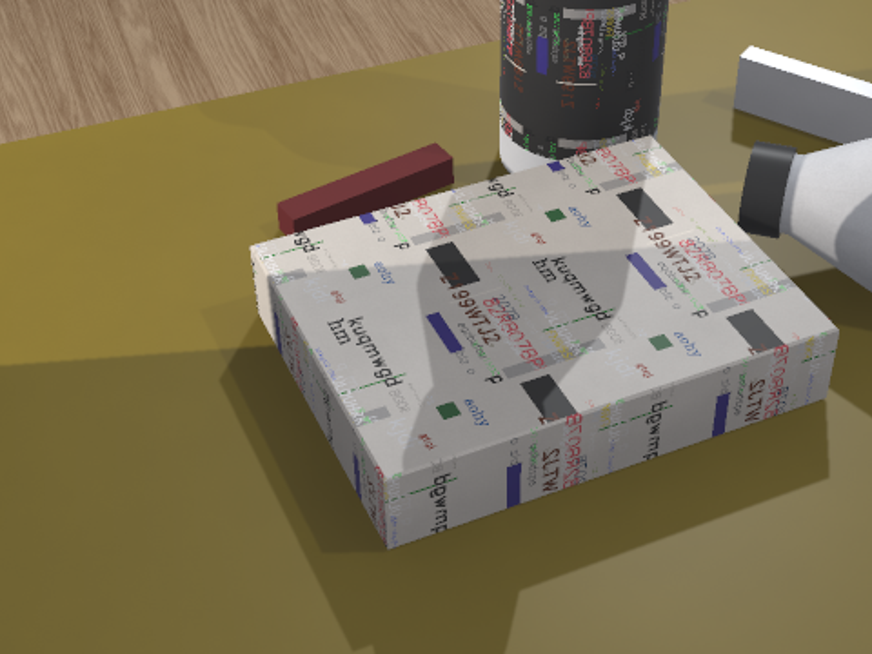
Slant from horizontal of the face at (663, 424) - 90°
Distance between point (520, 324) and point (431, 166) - 110 millimeters
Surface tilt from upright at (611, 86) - 0°
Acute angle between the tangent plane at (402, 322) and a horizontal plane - 0°
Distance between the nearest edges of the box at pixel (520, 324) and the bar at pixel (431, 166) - 28 millimeters
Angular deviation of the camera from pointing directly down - 49°
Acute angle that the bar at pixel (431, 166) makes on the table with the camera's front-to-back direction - 58°
